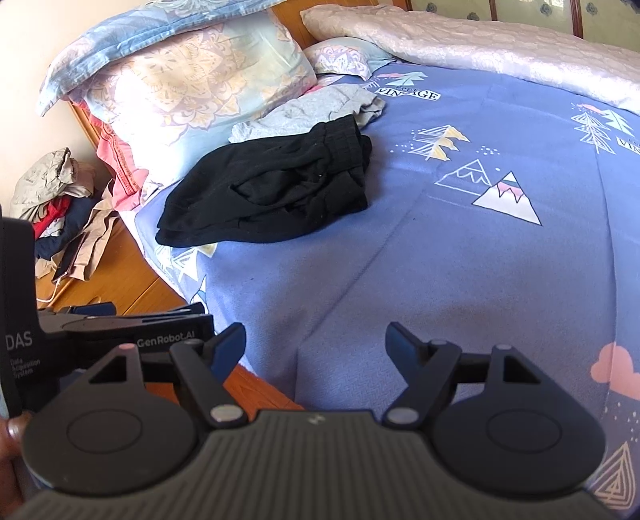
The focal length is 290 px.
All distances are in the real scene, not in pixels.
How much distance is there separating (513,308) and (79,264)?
2.577ft

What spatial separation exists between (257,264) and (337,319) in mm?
123

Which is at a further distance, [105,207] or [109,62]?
[105,207]

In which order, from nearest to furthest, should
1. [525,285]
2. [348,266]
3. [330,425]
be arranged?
[330,425] < [525,285] < [348,266]

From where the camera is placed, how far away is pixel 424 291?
24.9 cm

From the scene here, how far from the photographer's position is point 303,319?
0.852ft

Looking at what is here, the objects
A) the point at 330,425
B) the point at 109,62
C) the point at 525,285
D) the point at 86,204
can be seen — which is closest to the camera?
the point at 330,425

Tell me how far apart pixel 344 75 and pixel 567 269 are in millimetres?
880

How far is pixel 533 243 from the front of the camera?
25.0 cm

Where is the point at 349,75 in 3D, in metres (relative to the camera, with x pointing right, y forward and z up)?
(0.114, 0.825, 0.576)

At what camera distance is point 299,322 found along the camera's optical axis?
25.8 centimetres

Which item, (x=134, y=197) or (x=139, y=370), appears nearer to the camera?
(x=139, y=370)

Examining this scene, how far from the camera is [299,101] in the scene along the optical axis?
2.034 ft

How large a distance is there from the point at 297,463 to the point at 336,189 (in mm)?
308

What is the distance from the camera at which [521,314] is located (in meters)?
0.204

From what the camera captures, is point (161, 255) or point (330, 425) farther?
point (161, 255)

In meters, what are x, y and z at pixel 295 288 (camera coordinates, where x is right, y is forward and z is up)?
(-0.018, 0.288, -0.031)

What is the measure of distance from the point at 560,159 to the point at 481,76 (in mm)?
472

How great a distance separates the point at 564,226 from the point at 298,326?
1.032ft

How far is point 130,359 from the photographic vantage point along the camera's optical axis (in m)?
0.071

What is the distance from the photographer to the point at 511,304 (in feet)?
0.702

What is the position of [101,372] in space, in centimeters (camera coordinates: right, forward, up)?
(-6.0, 6.4, -3.3)

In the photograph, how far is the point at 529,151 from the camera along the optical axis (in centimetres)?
35.9
